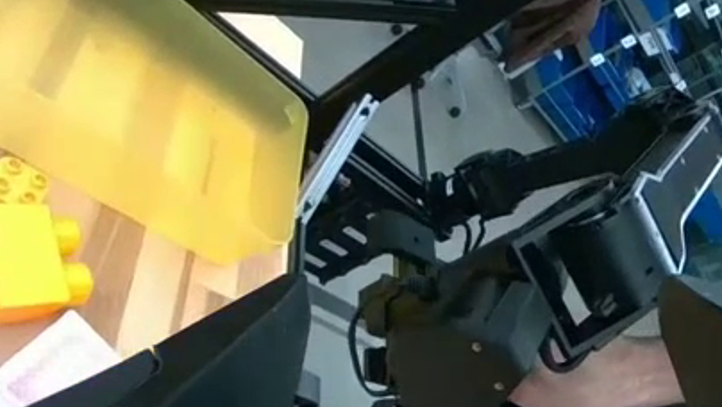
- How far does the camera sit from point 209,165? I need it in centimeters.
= 55.4
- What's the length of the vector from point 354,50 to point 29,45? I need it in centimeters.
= 266.4
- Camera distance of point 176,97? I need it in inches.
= 22.1
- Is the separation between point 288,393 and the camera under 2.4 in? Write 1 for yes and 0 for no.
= 0
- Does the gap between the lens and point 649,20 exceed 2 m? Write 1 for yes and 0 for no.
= 1
